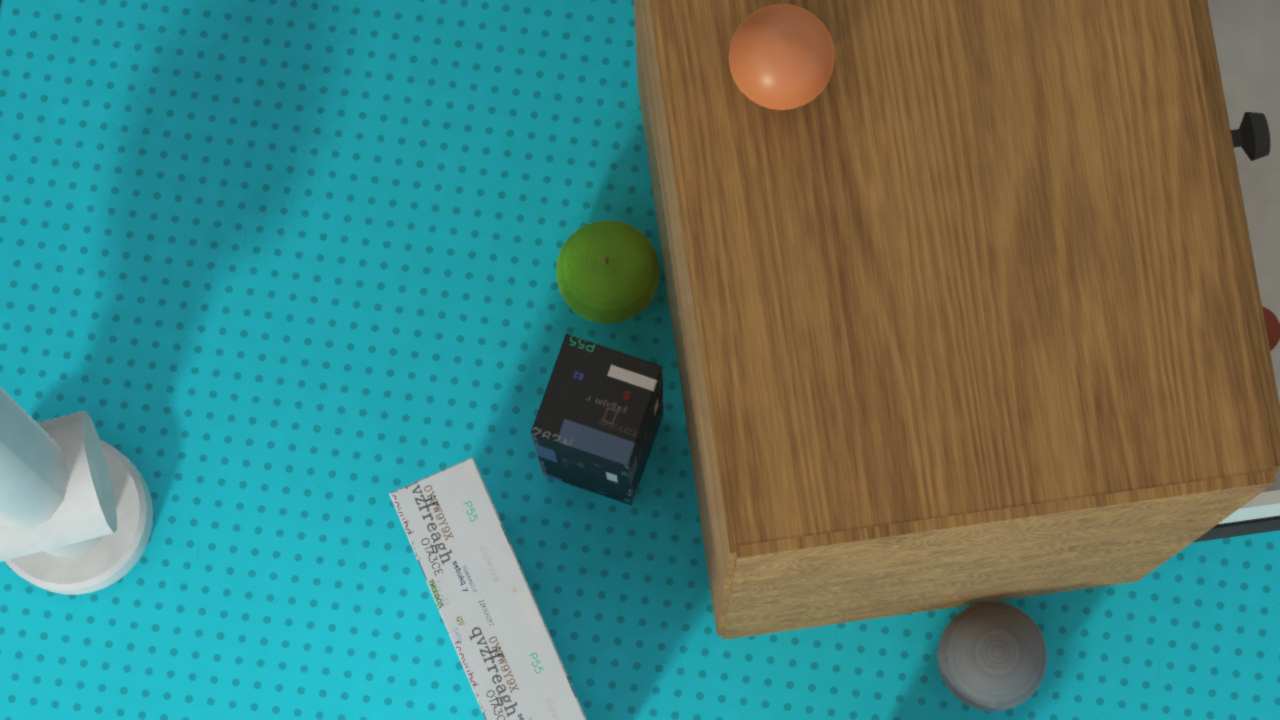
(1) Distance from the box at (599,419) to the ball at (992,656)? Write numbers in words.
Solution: Thirty-two centimetres
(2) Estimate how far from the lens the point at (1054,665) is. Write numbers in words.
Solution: Two hundred twelve centimetres
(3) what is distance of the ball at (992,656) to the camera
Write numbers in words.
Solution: Two hundred five centimetres
